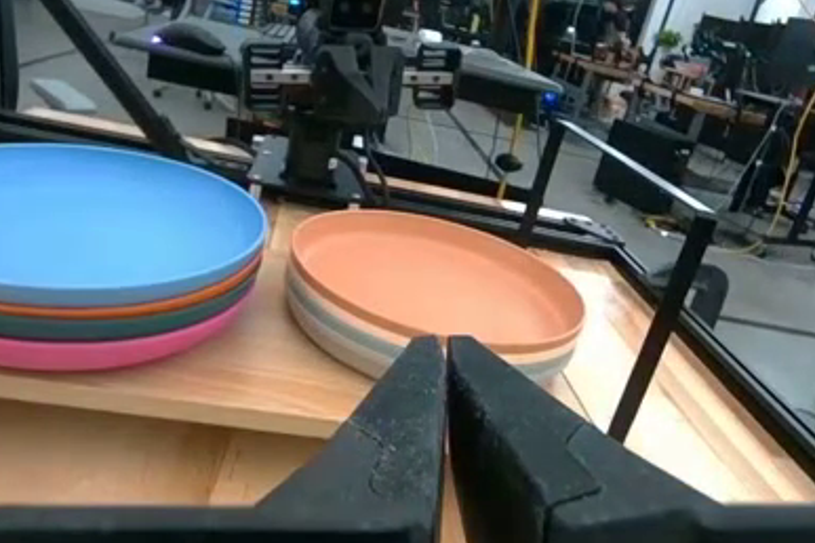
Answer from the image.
Along the gripper's pointing direction, the round matte light blue plate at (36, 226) lies ahead of the fingertips by two hundred fifty-five millimetres.
In the photo, the round matte light blue plate is found to the left of the gripper.
